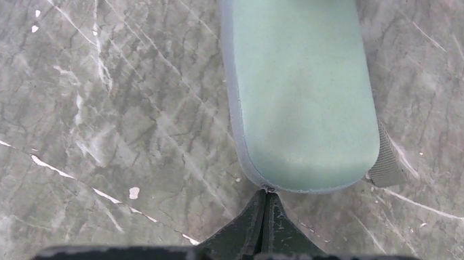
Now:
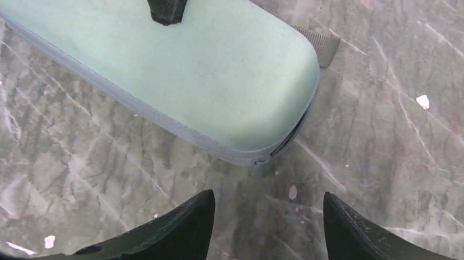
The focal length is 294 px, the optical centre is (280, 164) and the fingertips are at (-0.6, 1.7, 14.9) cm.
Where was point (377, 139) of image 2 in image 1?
[450, 132]
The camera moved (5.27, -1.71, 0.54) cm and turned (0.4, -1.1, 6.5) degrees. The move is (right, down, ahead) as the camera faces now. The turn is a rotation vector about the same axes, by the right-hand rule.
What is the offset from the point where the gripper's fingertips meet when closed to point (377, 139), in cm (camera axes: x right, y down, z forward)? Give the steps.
Same point in image 1: (450, 132)
Lens distortion: small
Without the rotation = (450, 132) rotated by (-0.4, 1.1, -6.5) degrees = (453, 114)
Parallax in x = 453 − 377 = 76 px
Pixels from centre = 453 − 280 = 173 px
Depth = (focal length × move right − pixels from centre × move ahead) ÷ parallax = (294 × 5.27 − 173 × 0.54) ÷ 76 = (1549.38 − 93.42) ÷ 76 = 1455.96 ÷ 76 = 19.2 cm
Right of the camera = (x − centre x) × depth ÷ focal length = (377 − 280) × 19.2 ÷ 294 = 6.3 cm
Down from the camera = (y − centre y) × depth ÷ focal length = (139 − 164) × 19.2 ÷ 294 = -1.6 cm
Offset = (right, down, depth) − fingertips = (6.3, -1.6, 19.2) − (-0.6, 1.7, 14.9) = (6.9, -3.3, 4.3) cm
Between the fingers? no
